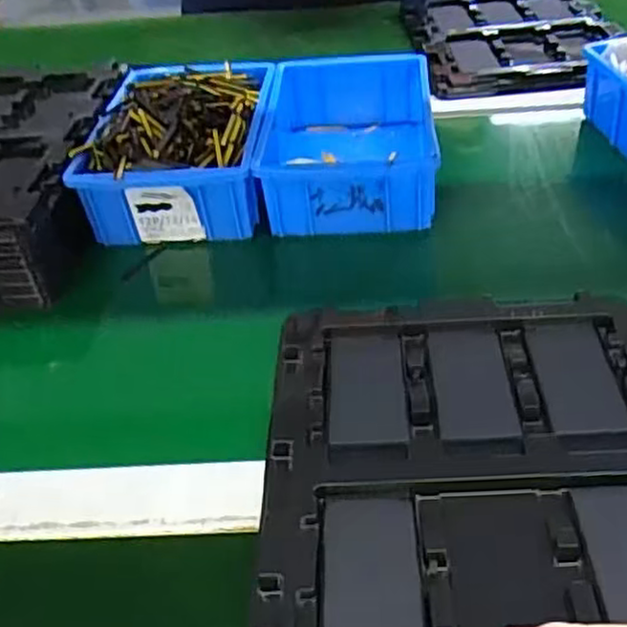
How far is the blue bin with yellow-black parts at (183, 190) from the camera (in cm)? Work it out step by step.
Edge pixels: (63, 174), (253, 176)
Real size ≈ 15.8 cm
Size in the image = sqrt((253 - 63)^2 + (176 - 174)^2) = 190 px
Focal length ≈ 720 px
Depth = focal length * real size / size in the image = 720 * 15.8 / 190 = 59.9 cm
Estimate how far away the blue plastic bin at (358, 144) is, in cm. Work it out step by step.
Edge pixels: (253, 156), (441, 156)
Real size ≈ 15.9 cm
Size in the image = 441 - 253 = 188 px
Depth = focal length * real size / size in the image = 720 * 15.9 / 188 = 60.9 cm
